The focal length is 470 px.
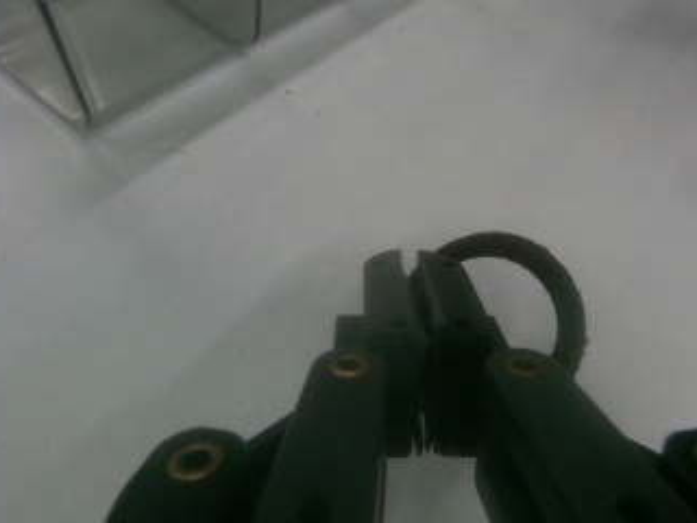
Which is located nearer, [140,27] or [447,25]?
[140,27]

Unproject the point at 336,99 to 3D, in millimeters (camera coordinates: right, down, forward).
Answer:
(-4, -57, 165)

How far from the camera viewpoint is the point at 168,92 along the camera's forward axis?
0.15 metres

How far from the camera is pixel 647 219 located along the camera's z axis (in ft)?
0.54

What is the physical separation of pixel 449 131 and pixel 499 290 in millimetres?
65

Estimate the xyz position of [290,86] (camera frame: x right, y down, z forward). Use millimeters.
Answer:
(-20, -61, 165)

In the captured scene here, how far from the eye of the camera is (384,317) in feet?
0.27

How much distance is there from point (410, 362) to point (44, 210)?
106 mm

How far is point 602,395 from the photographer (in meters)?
0.13

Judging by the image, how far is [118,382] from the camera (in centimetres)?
10.7

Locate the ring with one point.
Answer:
(558, 295)

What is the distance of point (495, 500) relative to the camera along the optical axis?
0.228 ft

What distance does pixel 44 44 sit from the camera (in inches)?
5.98

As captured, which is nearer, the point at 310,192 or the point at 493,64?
the point at 310,192

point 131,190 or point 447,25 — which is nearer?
point 131,190

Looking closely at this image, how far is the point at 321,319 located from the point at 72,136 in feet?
0.30

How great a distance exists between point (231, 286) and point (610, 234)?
12.4 centimetres

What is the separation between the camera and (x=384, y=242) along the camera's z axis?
138mm
